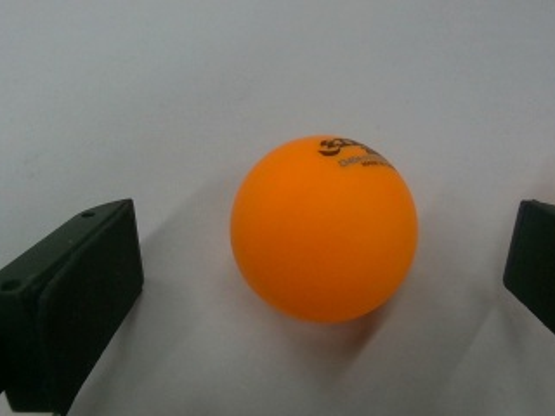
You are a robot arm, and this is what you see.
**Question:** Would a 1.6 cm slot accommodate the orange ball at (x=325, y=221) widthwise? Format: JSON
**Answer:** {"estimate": false}

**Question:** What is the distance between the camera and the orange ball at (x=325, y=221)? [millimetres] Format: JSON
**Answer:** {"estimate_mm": 68}

